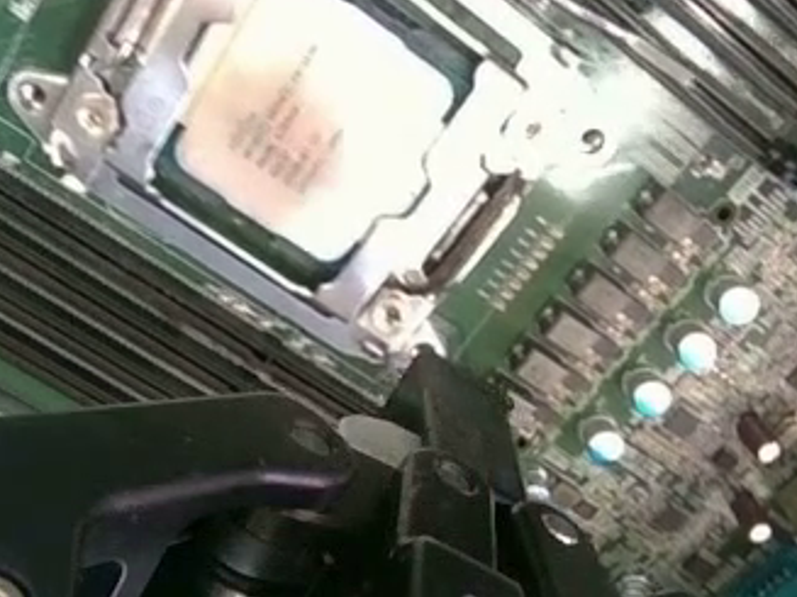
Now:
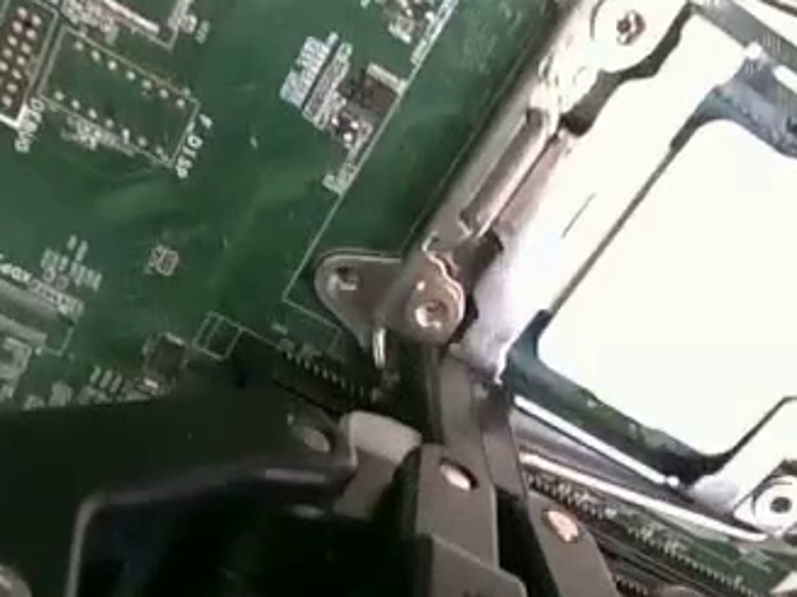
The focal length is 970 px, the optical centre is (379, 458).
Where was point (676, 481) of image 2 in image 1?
[306, 290]
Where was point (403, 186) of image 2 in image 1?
[72, 17]
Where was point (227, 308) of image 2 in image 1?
out of view
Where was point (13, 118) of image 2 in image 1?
out of view
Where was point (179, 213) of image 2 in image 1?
out of view
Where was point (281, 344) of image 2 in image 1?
out of view
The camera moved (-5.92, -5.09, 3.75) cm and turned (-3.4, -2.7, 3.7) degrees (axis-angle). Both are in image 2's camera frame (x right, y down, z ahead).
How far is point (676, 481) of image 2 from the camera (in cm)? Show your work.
Match in image 1: (306, 290)
Lens distortion: small
Corrected for the turn = (306, 290) rotated by (3.4, 2.7, -3.7) degrees = (339, 234)
Disparity in x = 339 - 676 = -337 px
Pixels from centre = 339 - 379 = -40 px
Depth = (focal length × move right - pixels from centre × move ahead) / disparity = (970 × (-5.92) - (-40) × 3.75) / (-337) = (-5742.4 - (-150)) / (-337) = -5592.4 / (-337) = 16.6 cm
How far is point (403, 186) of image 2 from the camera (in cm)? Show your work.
Match in image 1: (72, 17)
Lens distortion: small
Corrected for the turn = (72, 17) rotated by (3.4, 2.7, -3.7) degrees = (84, -27)
Disparity in x = 84 - 403 = -319 px
Pixels from centre = 84 - 379 = -295 px
Depth = (focal length × move right - pixels from centre × move ahead) / disparity = (970 × (-5.92) - (-295) × 3.75) / (-319) = (-5742.4 - (-1106.25)) / (-319) = -4636.15 / (-319) = 14.5 cm
